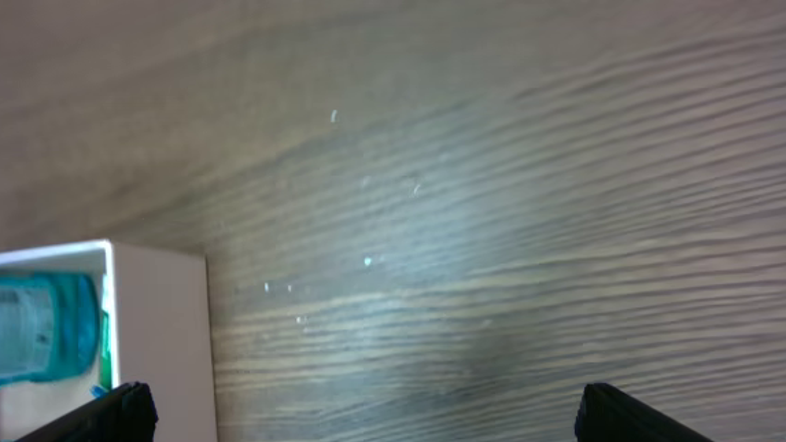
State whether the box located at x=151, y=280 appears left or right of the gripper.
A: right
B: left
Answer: B: left
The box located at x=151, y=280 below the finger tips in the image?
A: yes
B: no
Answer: B: no
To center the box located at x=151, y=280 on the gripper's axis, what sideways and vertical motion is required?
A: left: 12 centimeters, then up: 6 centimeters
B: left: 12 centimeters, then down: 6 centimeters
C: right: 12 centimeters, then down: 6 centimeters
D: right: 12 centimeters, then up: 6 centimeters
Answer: B: left: 12 centimeters, then down: 6 centimeters
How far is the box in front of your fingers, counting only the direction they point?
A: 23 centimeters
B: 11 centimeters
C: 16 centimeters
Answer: C: 16 centimeters
